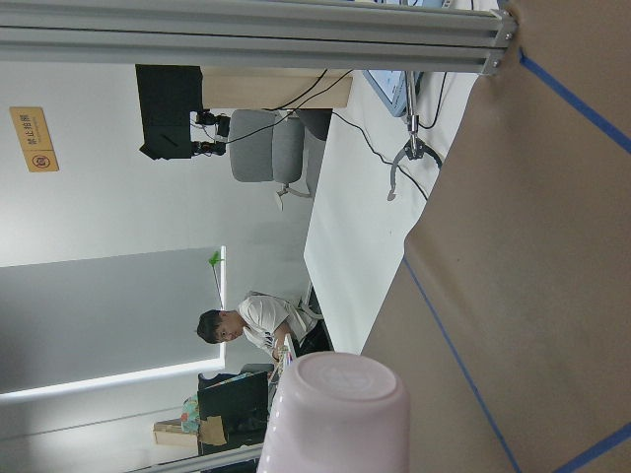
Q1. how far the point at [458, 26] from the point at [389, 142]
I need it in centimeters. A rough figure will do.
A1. 56

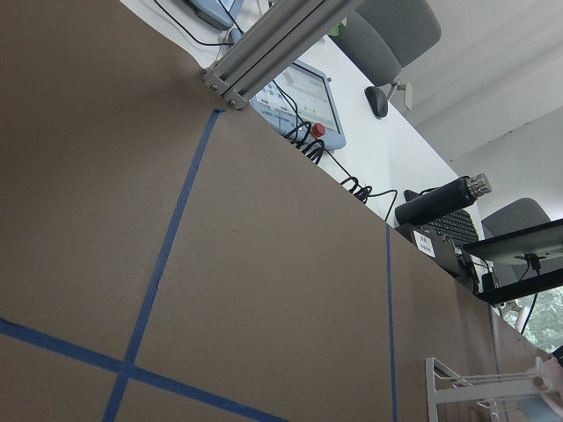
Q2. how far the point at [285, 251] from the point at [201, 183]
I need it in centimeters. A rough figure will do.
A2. 14

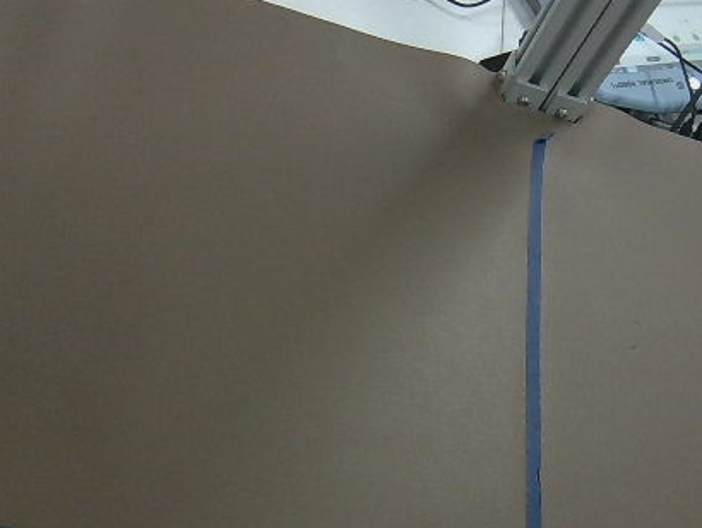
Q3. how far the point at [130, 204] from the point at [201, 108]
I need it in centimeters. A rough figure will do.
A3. 9

